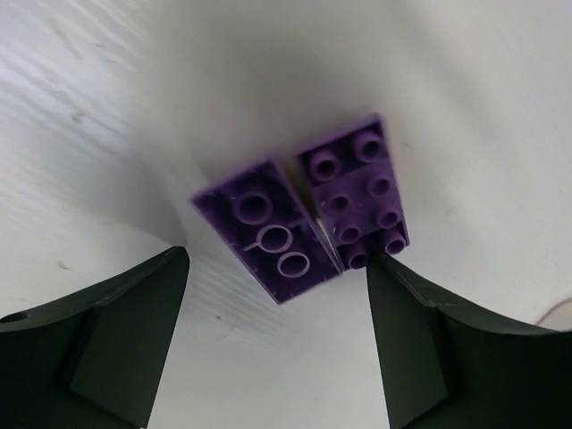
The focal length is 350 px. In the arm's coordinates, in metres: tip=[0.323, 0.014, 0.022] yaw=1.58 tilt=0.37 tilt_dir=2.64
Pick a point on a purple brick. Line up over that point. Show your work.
Purple brick: at (255, 210)
Spot straight below the gripper: (271, 256)
Offset right in the picture ~ -0.006 m
Offset up in the picture ~ 0.030 m
Picture right, in the arm's axes = (cos(yaw), sin(yaw)) = (cos(1.58), sin(1.58)) = (-0.009, 1.000)
Picture up, in the arm's axes = (-sin(yaw), cos(yaw)) = (-1.000, -0.009)
Move = offset right * picture right + offset up * picture up = -0.006 * (-0.009, 1.000) + 0.030 * (-1.000, -0.009) = (-0.030, -0.006) m
New position = tip + move = (0.323, 0.014) + (-0.030, -0.006) = (0.293, 0.008) m
Length of the move = sqrt((-0.030)**2 + (-0.006)**2) = 0.031 m
Lined up before moving (within 0.02 m)? 0.031 >= 0.02, so no
